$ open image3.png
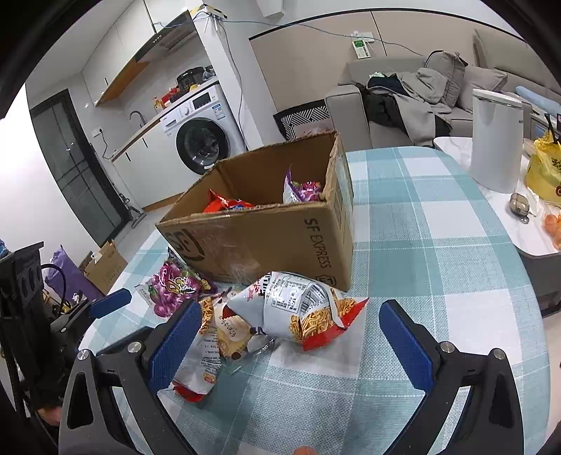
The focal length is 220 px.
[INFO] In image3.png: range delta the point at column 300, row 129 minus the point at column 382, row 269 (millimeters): 1758
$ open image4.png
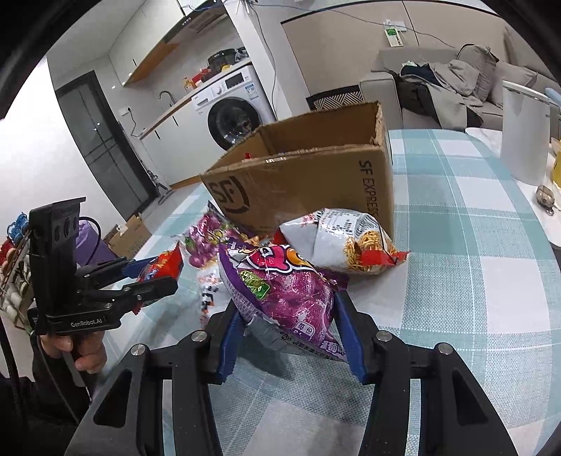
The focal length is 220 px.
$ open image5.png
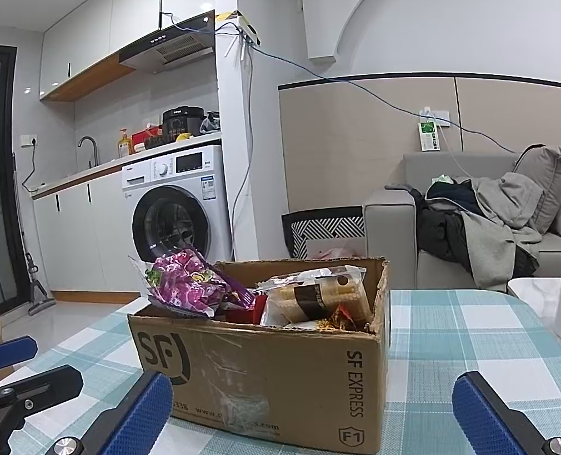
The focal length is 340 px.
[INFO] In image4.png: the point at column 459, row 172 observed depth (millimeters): 256
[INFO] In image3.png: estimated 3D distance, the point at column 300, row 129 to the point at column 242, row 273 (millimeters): 2107
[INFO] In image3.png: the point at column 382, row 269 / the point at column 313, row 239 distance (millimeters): 104
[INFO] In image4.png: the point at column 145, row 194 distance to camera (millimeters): 2496
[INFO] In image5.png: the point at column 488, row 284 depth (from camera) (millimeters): 1167
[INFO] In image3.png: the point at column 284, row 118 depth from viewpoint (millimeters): 1914
